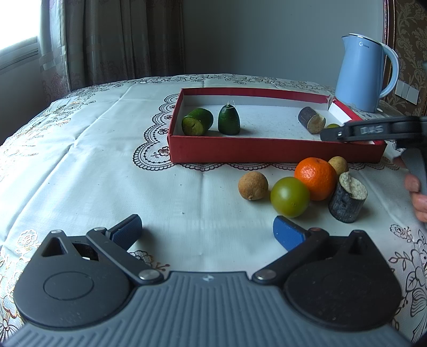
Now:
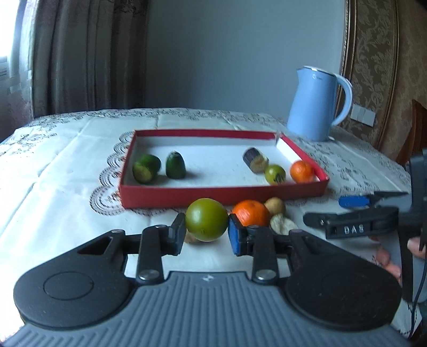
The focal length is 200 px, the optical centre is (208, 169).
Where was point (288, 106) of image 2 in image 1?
[333, 78]
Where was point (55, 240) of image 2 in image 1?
[90, 199]
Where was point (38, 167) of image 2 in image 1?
[76, 130]
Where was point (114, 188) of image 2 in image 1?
[160, 144]
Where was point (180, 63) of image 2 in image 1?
[220, 33]
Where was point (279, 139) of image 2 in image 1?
[332, 104]
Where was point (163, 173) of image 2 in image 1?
[215, 129]
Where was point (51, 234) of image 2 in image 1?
[86, 193]
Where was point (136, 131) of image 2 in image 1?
[183, 90]
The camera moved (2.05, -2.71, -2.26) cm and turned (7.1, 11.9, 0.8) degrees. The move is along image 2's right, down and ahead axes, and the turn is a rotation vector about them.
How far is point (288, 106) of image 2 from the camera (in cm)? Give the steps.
Match in image 1: (333, 78)
Lens distortion: too large to triangulate
Estimated depth: about 112.8 cm
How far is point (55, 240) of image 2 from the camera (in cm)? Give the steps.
Match in image 1: (90, 199)
Lens distortion: too large to triangulate
Estimated depth: about 16.1 cm
